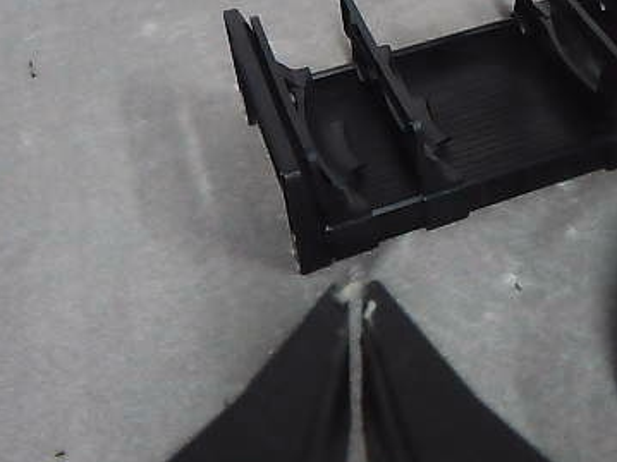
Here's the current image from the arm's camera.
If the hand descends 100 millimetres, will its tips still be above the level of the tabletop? yes
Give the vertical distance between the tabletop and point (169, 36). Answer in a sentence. Measured up from the tabletop, point (169, 36) is at 0 millimetres.
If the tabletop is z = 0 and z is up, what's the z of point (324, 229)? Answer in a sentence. Point (324, 229) is 28 millimetres above the tabletop.
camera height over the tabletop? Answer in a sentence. The camera is 340 millimetres above the tabletop.
